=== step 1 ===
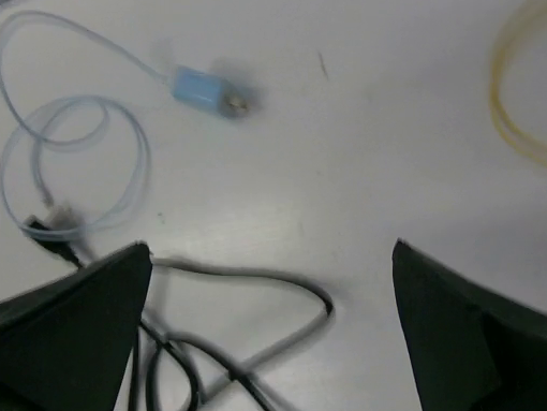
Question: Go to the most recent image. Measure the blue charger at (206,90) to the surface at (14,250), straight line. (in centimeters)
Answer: Straight line: 27 cm.

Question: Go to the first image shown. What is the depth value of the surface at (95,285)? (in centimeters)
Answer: It's roughly 11 cm from the lens.

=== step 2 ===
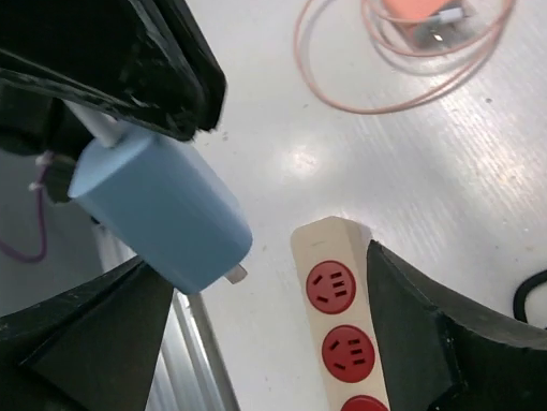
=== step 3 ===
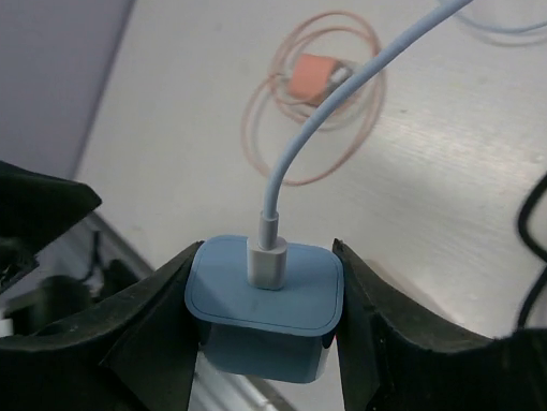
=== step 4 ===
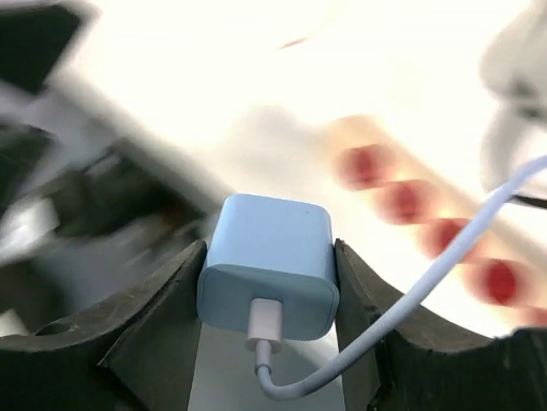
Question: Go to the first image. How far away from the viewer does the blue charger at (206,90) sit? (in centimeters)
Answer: Its depth is about 33 cm.

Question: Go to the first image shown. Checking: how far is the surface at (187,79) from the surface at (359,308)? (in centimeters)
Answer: Around 23 cm.

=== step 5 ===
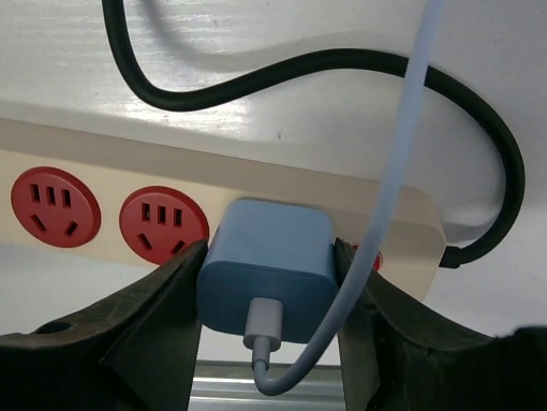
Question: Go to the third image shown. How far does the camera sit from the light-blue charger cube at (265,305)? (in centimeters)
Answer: The depth is 12 cm.

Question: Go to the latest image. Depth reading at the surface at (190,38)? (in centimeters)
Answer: Roughly 16 cm.

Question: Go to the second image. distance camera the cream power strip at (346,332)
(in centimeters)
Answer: The depth is 28 cm.

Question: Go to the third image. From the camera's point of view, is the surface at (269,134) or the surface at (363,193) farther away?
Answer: The surface at (269,134) is farther.

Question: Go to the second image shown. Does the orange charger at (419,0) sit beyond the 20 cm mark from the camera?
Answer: Yes

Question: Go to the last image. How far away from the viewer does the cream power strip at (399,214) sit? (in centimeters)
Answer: Somewhere near 16 cm.

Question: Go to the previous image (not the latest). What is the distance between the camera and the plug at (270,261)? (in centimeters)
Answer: Its depth is about 13 cm.

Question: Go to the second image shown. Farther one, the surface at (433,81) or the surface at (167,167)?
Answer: That's the surface at (433,81).

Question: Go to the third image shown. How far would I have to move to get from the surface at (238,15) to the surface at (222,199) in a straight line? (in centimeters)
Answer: Straight line: 22 cm.

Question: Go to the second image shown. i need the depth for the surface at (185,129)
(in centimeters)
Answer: Estimated at 9 cm.

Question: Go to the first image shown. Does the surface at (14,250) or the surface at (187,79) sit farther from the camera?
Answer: The more distant is the surface at (14,250).

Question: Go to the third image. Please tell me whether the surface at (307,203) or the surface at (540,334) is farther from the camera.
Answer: I think the surface at (307,203).

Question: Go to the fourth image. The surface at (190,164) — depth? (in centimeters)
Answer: Around 54 cm.

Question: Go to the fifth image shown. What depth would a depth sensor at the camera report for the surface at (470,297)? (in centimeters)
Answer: Estimated at 21 cm.

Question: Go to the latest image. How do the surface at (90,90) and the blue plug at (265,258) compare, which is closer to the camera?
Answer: Should be the blue plug at (265,258).

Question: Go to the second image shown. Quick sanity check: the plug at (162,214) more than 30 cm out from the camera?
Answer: No

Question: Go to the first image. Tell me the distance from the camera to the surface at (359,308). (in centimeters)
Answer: It's roughly 33 cm from the lens.

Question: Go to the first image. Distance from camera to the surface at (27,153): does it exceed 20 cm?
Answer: Yes

